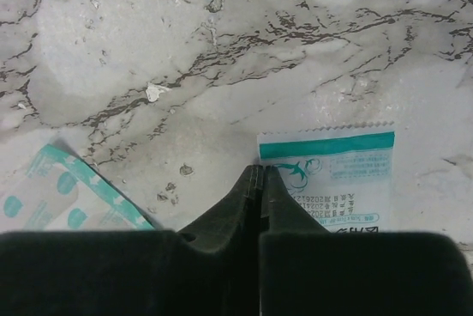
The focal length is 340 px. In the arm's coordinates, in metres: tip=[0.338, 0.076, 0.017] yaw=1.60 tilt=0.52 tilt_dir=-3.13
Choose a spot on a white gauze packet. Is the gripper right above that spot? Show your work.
White gauze packet: pixel (336, 170)
Where the gripper would land: (263, 170)
Error right in the image ≈ 0.033 m
Error up in the image ≈ -0.001 m
Image right, in the arm's axes = (cos(yaw), sin(yaw)) = (cos(1.60), sin(1.60)) = (-0.029, 1.000)
Image up, in the arm's axes = (-sin(yaw), cos(yaw)) = (-1.000, -0.029)
Move = error right × image right + error up × image up = 0.033 × (-0.029, 1.000) + (-0.001) × (-1.000, -0.029) = (0.000, 0.033) m
Goal = tip + move = (0.338, 0.076) + (0.000, 0.033) = (0.338, 0.109) m
Length of the move = √(0.000² + 0.033²) = 0.033 m
Lined up (within 0.02 m)? 0.033 ≥ 0.02, so no
